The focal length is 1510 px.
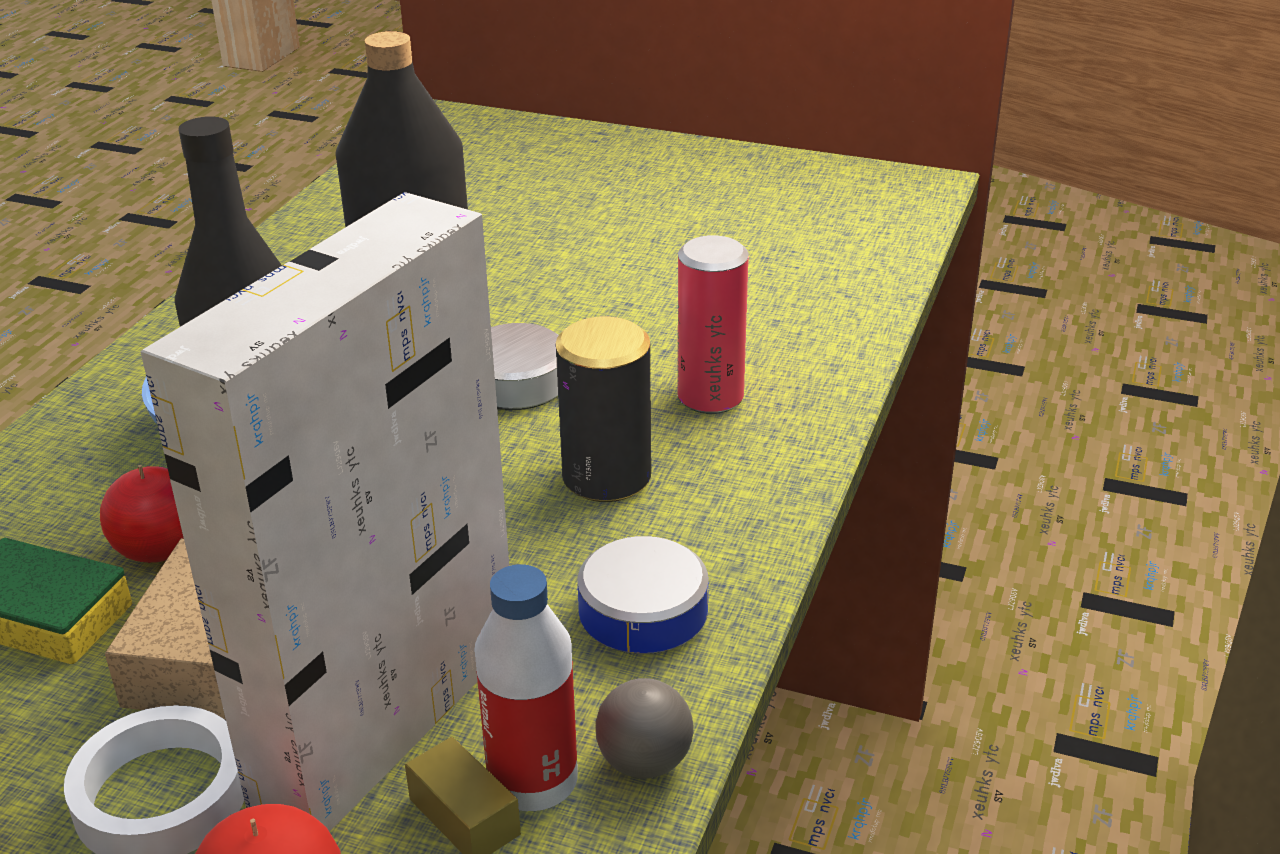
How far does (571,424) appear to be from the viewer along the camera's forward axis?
106.8 centimetres

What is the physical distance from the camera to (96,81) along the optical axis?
3.894 metres

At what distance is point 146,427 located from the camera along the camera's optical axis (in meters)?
1.186

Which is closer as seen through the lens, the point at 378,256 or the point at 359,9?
the point at 378,256

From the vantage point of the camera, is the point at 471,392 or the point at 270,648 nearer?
the point at 270,648

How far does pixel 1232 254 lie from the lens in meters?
3.051

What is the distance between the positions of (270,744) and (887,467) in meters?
1.102

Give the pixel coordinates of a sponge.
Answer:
(57, 600)

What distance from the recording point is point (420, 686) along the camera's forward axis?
889 millimetres

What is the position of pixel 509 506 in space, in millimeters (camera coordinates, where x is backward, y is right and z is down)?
(-1097, -95, 58)

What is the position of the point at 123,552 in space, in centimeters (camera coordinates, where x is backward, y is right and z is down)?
(-102.5, -35.0, 8.5)

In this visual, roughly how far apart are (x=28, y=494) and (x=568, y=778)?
505mm

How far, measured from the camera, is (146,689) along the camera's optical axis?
3.013ft

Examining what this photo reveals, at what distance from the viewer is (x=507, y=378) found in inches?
46.46

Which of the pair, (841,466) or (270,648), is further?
(841,466)

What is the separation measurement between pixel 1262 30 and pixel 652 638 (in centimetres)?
246.4

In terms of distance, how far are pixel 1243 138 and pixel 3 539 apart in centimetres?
267.9

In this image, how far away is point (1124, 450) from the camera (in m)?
2.494
